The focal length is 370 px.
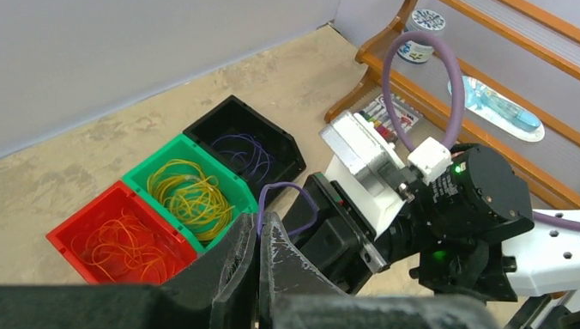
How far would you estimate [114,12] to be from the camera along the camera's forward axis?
57.0cm

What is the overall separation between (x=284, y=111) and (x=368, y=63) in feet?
0.666

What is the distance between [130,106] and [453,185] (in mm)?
643

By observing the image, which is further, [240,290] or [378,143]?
[378,143]

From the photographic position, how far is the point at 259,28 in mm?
809

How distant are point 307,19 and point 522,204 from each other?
0.758 meters

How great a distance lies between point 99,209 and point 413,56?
563mm

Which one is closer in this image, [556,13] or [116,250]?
[116,250]

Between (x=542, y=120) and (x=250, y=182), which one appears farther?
(x=542, y=120)

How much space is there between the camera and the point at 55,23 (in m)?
0.526

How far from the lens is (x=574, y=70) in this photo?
471 millimetres

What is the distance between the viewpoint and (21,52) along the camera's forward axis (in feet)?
1.720

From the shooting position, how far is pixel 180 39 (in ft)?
2.273

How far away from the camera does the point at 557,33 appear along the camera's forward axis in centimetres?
53.2

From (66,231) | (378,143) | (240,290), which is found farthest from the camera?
(66,231)

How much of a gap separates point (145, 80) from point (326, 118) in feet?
1.192

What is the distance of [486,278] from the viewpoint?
0.286 metres

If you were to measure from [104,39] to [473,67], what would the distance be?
25.39 inches

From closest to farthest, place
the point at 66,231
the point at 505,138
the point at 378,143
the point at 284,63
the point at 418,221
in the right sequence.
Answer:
1. the point at 378,143
2. the point at 418,221
3. the point at 66,231
4. the point at 505,138
5. the point at 284,63

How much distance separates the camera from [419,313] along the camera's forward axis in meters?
0.032

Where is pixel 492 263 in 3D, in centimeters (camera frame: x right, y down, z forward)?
(15.4, 7.5, 28.5)

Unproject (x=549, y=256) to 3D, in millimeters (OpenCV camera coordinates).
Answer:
(189, 67, 272)

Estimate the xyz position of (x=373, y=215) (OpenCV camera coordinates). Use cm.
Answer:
(5.3, 3.2, 23.5)
